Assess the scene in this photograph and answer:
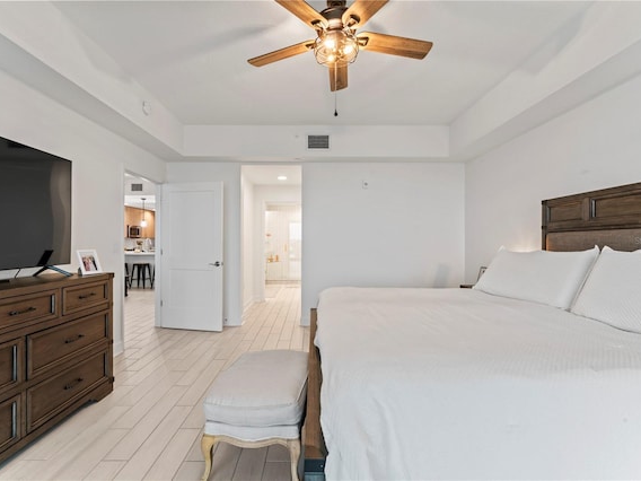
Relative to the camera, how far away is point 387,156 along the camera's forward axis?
174 inches

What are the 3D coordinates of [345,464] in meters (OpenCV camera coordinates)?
(0.09, 0.79, 1.15)

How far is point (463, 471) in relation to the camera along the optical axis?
1112 mm

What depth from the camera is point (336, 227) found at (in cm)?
474

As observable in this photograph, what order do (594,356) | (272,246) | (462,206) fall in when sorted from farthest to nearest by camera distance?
(272,246), (462,206), (594,356)

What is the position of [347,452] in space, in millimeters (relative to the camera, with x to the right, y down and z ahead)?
(93, 754, 1156)

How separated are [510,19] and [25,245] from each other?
3.65 metres

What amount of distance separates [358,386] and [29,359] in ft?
6.44

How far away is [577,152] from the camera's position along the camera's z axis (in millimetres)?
2774

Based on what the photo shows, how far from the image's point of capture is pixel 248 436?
1.54 meters

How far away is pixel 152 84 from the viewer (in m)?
3.13

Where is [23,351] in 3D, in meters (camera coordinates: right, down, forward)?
(-1.71, 0.64, 1.82)

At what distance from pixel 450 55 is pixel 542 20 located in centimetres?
63

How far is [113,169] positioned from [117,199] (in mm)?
316

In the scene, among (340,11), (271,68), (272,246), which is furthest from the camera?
(272,246)

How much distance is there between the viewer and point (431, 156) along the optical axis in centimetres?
444

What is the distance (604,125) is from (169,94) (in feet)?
12.8

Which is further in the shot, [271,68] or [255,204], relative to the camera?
[255,204]

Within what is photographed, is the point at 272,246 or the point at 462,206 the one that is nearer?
the point at 462,206

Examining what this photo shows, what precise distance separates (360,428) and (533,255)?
2187 millimetres

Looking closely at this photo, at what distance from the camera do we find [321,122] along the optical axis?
426 cm

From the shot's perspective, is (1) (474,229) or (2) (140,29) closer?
(2) (140,29)

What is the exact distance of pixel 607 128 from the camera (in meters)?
2.50
